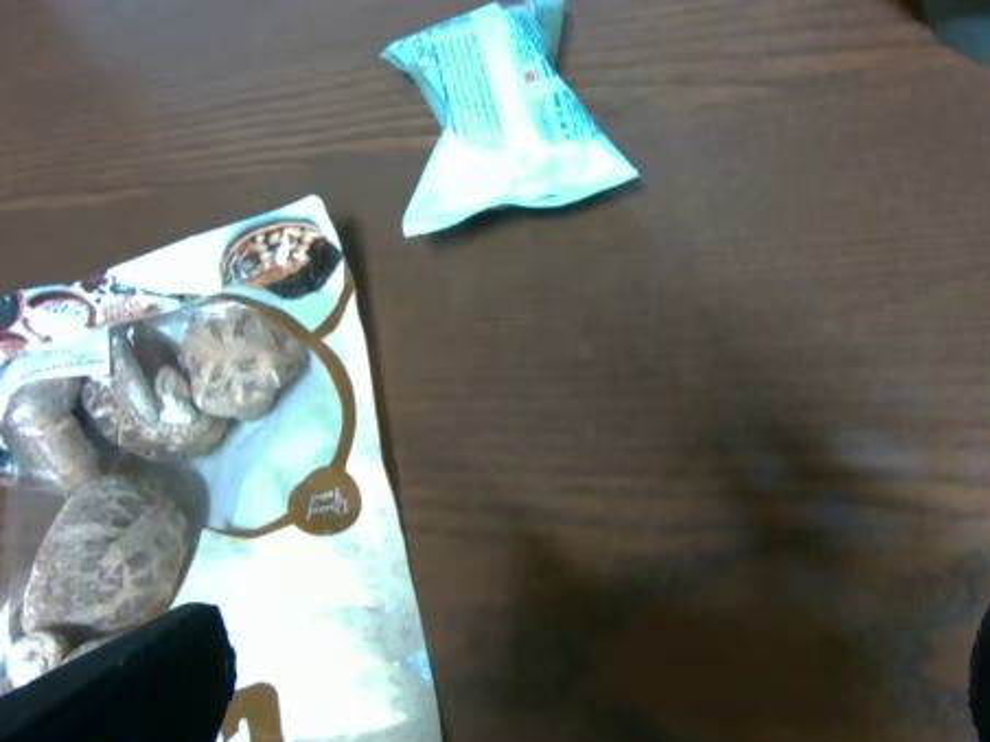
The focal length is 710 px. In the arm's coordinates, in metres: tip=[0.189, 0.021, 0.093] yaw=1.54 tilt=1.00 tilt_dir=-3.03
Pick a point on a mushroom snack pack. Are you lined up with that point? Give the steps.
Mushroom snack pack: at (150, 390)
Going straight down, the gripper lands at: (649, 725)
Error right in the picture ≈ -0.151 m
Error up in the picture ≈ 0.097 m
Picture right, in the arm's axes = (cos(yaw), sin(yaw)) = (cos(1.54), sin(1.54)) = (0.031, 1.000)
Picture up, in the arm's axes = (-sin(yaw), cos(yaw)) = (-1.000, 0.031)
Move = error right * picture right + error up * picture up = -0.151 * (0.031, 1.000) + 0.097 * (-1.000, 0.031) = (-0.102, -0.148) m
Target = tip + move = (0.189, 0.021) + (-0.102, -0.148) = (0.087, -0.127) m
Distance to move = sqrt((-0.102)^2 + (-0.148)^2) = 0.180 m
Lined up (within 0.02 m)? 0.180 >= 0.02, so no
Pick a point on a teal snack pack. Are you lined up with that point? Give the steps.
Teal snack pack: at (524, 152)
Going straight down, the gripper lands at: (649, 725)
Error right in the picture ≈ -0.032 m
Error up in the picture ≈ 0.187 m
Picture right, in the arm's axes = (cos(yaw), sin(yaw)) = (cos(1.54), sin(1.54)) = (0.031, 1.000)
Picture up, in the arm's axes = (-sin(yaw), cos(yaw)) = (-1.000, 0.031)
Move = error right * picture right + error up * picture up = -0.032 * (0.031, 1.000) + 0.187 * (-1.000, 0.031) = (-0.188, -0.026) m
Target = tip + move = (0.189, 0.021) + (-0.188, -0.026) = (0.001, -0.005) m
Distance to move = sqrt((-0.188)^2 + (-0.026)^2) = 0.190 m
Lined up (within 0.02 m)? 0.190 >= 0.02, so no
